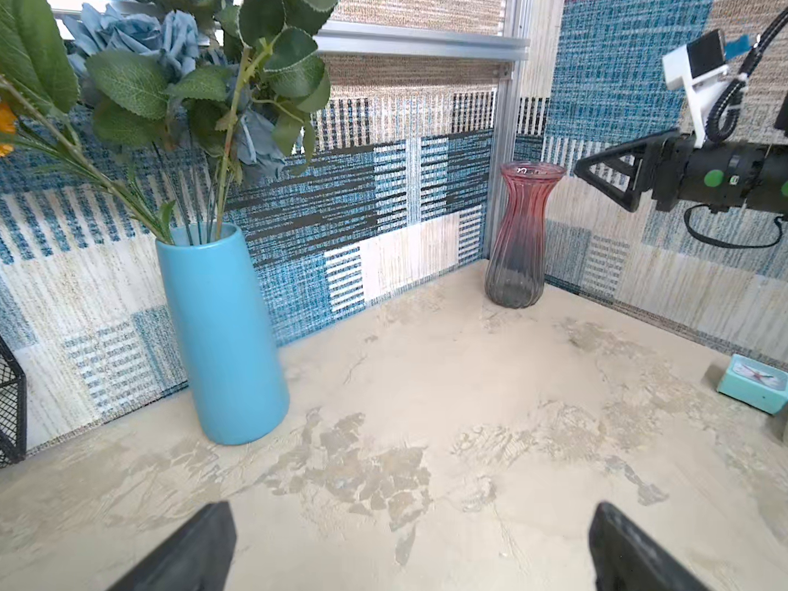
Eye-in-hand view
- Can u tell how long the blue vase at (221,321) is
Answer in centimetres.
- That's around 20.7 centimetres.
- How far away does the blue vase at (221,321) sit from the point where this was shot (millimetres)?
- I'd say 346 millimetres.
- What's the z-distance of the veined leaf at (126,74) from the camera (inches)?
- Roughly 10.1 inches.
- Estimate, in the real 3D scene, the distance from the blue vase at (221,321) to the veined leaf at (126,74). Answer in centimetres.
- Roughly 18.7 centimetres in a straight line.
